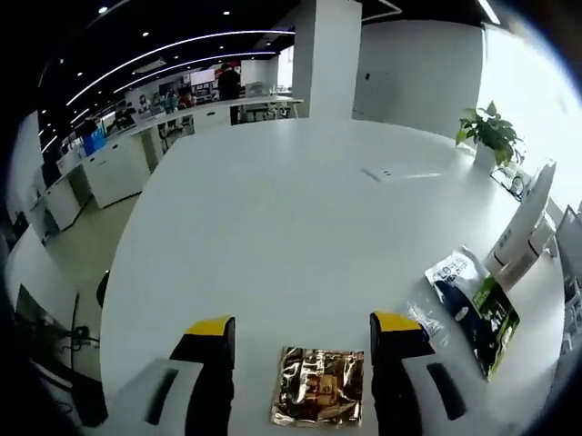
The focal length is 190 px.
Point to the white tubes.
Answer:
[525,227]

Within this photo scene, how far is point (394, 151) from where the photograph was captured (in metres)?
0.484

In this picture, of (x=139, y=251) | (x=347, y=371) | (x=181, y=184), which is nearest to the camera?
(x=347, y=371)

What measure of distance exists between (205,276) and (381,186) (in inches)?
11.75

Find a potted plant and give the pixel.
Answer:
[488,134]

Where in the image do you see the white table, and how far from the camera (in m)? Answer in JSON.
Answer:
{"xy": [300, 227], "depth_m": 0.221}

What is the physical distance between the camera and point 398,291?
6.34 inches

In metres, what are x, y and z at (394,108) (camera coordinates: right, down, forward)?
(1.391, -1.779, 2.173)

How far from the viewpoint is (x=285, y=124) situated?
622 mm

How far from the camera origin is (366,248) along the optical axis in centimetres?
20.1

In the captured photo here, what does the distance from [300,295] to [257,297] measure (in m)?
0.037

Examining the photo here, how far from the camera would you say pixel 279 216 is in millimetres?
234

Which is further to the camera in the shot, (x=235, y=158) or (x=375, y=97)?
(x=375, y=97)

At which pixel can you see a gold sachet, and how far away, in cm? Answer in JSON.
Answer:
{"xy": [319, 386], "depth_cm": 9.7}

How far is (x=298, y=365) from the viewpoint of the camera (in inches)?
4.31

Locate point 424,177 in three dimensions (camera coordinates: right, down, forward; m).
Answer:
(0.287, -0.119, 0.365)

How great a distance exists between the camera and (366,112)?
2633mm

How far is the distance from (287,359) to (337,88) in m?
2.780

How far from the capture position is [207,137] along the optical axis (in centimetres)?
51.9

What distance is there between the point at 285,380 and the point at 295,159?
364mm

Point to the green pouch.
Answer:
(479,304)

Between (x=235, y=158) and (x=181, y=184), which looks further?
(x=235, y=158)
